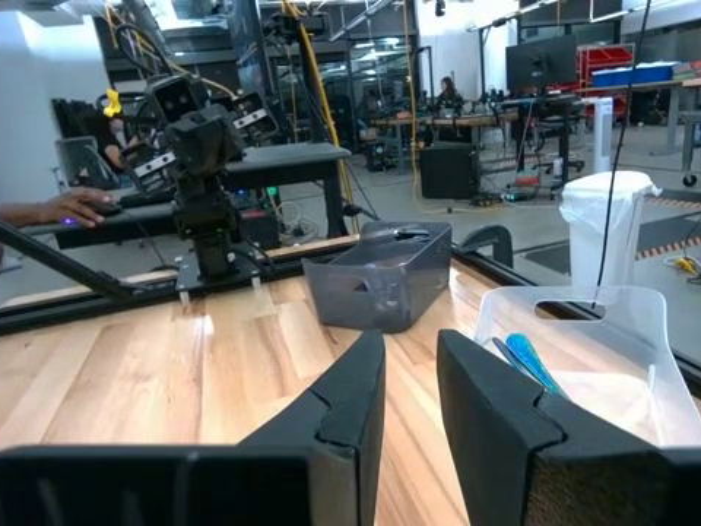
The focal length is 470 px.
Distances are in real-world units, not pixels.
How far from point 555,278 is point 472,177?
2.195 metres

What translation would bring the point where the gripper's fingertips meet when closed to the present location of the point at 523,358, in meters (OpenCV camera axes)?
(0.130, 0.062, 0.284)

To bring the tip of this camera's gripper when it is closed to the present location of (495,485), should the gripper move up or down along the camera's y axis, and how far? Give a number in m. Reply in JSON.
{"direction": "down", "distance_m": 0.017}

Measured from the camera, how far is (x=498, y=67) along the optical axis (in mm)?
4680

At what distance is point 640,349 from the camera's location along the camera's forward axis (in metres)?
0.391

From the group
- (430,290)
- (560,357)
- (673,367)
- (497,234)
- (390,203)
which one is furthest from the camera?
(390,203)

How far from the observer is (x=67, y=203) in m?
1.106

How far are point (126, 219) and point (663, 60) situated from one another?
5.440 metres

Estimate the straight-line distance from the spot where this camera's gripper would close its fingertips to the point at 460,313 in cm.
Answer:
47.4

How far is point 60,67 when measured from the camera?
4.840 m

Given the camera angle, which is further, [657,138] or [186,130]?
[657,138]

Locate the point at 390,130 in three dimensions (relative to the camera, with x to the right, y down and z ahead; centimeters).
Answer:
(43.4, -140.9, 505.3)

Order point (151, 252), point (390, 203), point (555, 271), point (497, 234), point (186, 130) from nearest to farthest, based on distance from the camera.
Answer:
point (186, 130) → point (497, 234) → point (151, 252) → point (555, 271) → point (390, 203)

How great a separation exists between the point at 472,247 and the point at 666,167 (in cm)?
462.4

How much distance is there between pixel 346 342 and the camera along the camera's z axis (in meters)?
0.532

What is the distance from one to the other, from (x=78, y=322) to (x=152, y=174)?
0.948 ft

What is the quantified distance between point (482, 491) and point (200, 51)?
4561mm

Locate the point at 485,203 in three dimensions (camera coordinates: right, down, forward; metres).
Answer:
(1.315, -0.573, 4.552)

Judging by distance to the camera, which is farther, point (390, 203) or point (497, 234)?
point (390, 203)

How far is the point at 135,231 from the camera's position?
1.136 meters

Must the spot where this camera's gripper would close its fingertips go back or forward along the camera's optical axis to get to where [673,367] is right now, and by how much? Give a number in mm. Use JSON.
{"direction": "forward", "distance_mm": 227}

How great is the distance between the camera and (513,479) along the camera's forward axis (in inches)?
2.71

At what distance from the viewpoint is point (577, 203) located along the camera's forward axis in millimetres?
2193

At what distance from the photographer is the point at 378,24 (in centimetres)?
469.5

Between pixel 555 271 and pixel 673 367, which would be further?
pixel 555 271

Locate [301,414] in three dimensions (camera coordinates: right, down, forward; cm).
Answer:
(-0.7, 2.1, 6.7)

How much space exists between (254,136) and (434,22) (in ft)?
15.423
